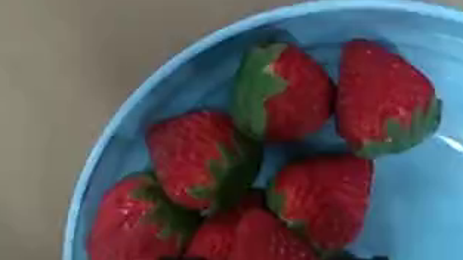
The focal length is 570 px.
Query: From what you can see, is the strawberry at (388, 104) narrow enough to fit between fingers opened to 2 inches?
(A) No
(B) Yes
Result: (B)
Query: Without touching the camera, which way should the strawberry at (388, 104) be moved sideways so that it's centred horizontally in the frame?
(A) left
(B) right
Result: (A)
